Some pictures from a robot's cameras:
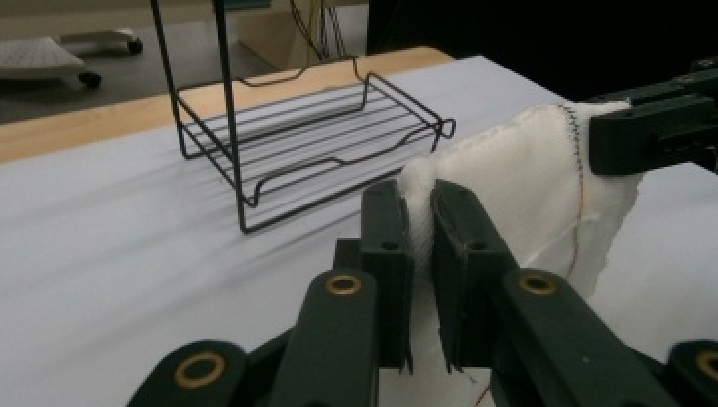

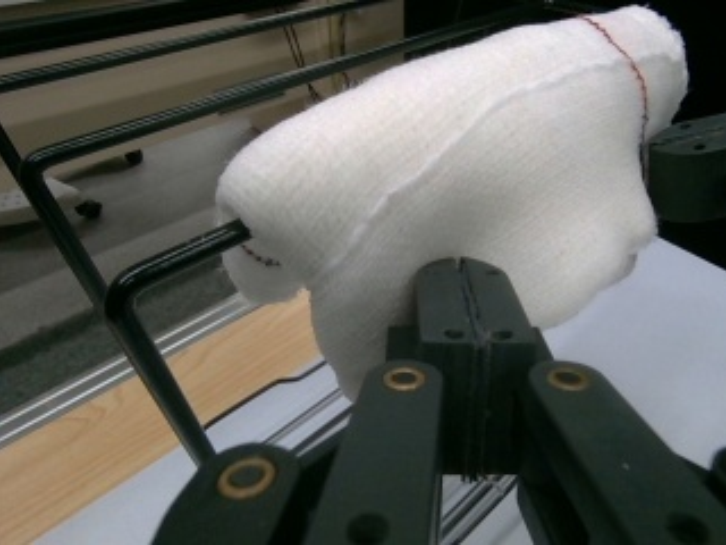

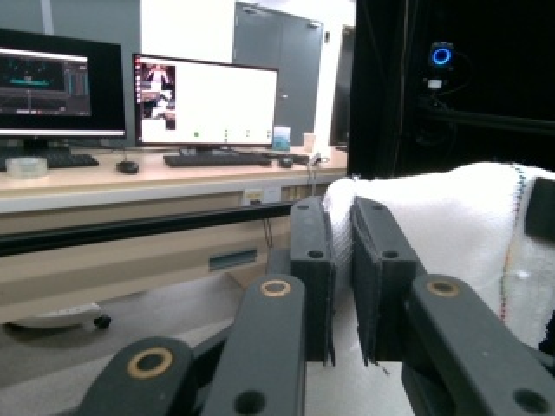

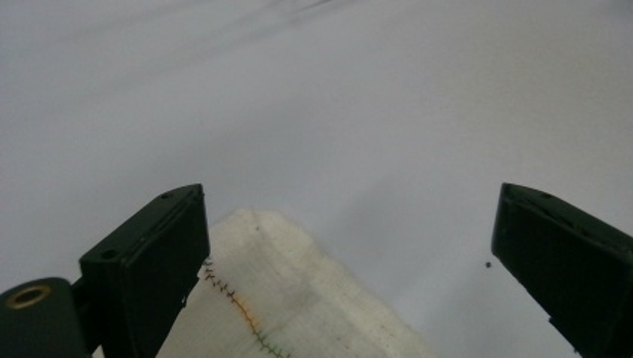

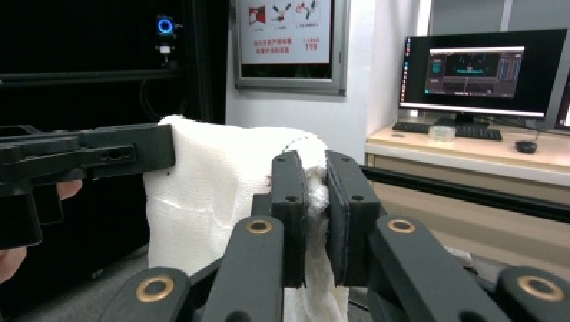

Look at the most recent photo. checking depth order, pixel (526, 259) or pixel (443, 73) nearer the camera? Pixel (526, 259).
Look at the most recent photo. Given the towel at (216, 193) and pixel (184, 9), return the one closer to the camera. The towel at (216, 193).
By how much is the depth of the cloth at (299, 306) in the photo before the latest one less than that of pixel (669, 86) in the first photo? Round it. 3 centimetres.
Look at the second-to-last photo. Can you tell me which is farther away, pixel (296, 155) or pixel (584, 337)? Pixel (296, 155).
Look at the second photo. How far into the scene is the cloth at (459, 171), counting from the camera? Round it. 10 centimetres.
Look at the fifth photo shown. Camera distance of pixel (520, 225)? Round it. 112 centimetres.
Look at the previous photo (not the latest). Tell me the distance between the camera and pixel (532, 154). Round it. 19 centimetres.
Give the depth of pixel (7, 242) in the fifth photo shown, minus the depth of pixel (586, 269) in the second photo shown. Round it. 3 centimetres.
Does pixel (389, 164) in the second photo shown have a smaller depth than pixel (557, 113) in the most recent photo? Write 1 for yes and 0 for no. 1
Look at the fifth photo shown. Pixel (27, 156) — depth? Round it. 14 centimetres.
